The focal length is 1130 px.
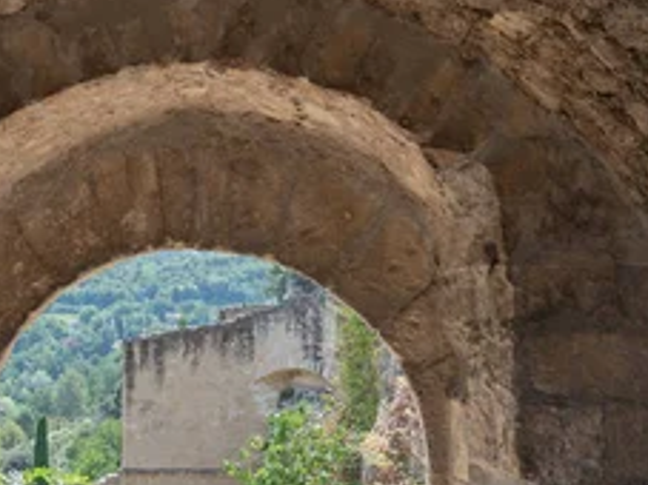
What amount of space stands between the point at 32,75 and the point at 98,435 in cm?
3406

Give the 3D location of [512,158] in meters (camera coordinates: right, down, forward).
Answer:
(0.50, -0.23, 3.09)

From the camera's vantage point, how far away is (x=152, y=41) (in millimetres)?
3026

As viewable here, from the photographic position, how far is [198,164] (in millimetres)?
3820

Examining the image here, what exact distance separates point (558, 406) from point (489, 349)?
0.94 feet

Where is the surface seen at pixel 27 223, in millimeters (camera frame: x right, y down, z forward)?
(-1011, -63, 3773)

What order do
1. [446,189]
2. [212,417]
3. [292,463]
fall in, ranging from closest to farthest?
1. [446,189]
2. [292,463]
3. [212,417]

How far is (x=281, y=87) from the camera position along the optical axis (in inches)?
125

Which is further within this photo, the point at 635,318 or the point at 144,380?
the point at 144,380

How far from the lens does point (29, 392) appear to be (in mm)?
60502

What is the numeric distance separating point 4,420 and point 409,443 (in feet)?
151

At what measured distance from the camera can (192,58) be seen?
3031 millimetres

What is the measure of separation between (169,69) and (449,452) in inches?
61.8

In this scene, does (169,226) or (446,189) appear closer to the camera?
(446,189)

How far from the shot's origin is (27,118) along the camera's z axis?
10.2 ft

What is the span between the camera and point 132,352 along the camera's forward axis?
61.6 feet

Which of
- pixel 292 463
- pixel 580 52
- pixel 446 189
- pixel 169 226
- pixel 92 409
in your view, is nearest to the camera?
pixel 580 52

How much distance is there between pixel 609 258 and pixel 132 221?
5.21ft

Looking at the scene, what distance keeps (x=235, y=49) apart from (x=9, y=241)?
124 cm

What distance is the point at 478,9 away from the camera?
2.81 m

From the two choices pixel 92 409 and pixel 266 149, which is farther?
pixel 92 409

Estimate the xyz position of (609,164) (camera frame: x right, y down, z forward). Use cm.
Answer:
(74, -21, 308)

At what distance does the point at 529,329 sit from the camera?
3.09 meters
